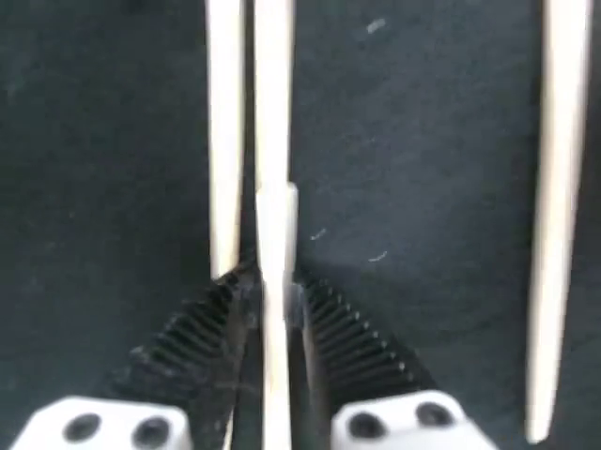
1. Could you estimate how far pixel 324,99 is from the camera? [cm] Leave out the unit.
10.5
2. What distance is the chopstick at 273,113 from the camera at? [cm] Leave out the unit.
10.8
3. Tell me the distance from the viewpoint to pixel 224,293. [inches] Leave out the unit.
4.3
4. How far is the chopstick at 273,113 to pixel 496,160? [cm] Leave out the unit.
5.8
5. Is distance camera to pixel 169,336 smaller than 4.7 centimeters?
no
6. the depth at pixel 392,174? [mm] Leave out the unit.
111
